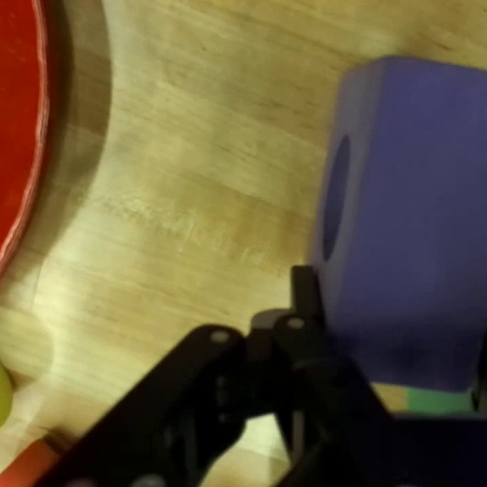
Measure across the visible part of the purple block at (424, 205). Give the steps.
Real span ≈ 7.5 cm
Endpoints: (391, 383), (451, 64)
Span in pixels = √((451 − 391)² + (383 − 64)²) = 325 px
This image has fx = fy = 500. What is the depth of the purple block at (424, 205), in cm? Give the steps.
Depth = focal length × real span / span in pixels = 500 × 7.5 / 325 = 11.5 cm
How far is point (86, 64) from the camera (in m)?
0.17
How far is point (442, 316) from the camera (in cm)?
11.9
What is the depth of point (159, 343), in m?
0.20
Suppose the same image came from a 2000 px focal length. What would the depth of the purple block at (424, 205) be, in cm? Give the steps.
Depth = focal length × real span / span in pixels = 2000 × 7.5 / 325 = 46.2 cm
